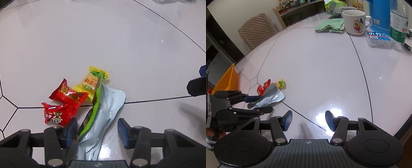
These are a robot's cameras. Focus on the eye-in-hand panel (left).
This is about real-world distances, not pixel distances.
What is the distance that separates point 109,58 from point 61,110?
117mm

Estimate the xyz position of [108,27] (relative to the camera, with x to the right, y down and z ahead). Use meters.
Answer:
(0.011, -0.112, 0.276)

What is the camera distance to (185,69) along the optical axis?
0.716ft

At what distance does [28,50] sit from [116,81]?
0.591 feet

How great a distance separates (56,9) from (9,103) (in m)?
0.266

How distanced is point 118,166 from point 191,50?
0.269 metres

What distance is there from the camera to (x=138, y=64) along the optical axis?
0.224 m

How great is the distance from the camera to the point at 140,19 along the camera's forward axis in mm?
293

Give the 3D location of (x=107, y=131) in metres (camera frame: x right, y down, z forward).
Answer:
(0.006, 0.057, 0.171)

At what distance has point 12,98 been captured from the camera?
196 mm

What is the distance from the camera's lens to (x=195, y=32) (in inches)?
10.83

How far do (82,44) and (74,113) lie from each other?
0.444ft

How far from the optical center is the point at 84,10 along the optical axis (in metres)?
0.317

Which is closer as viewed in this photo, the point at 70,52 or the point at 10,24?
the point at 70,52

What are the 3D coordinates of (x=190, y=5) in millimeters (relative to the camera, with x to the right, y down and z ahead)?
(282, -251, 352)

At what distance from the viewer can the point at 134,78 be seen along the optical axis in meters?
0.211

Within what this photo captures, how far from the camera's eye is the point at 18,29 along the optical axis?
0.296 metres

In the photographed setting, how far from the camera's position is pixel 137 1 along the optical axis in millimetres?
339

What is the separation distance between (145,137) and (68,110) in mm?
106

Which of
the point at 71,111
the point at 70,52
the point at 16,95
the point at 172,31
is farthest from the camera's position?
the point at 172,31

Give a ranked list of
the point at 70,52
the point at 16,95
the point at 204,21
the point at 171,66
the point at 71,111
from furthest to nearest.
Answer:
the point at 204,21
the point at 70,52
the point at 171,66
the point at 16,95
the point at 71,111

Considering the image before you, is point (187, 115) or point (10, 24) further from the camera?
point (10, 24)

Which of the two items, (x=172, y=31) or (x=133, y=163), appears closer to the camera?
(x=133, y=163)
